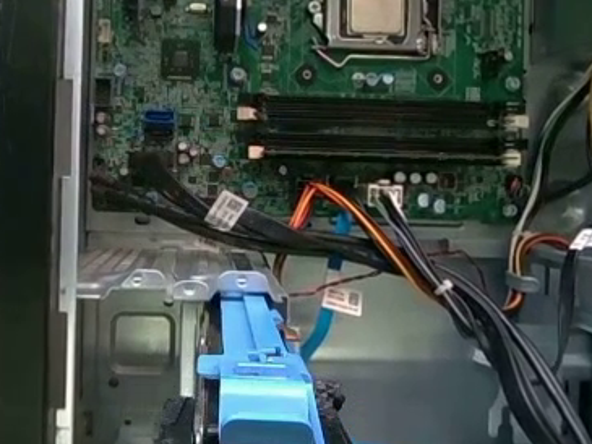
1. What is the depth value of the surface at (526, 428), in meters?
0.285 m
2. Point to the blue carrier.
(263, 399)
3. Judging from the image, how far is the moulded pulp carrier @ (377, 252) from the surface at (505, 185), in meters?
No moulded pulp carrier in view, so I can't say.
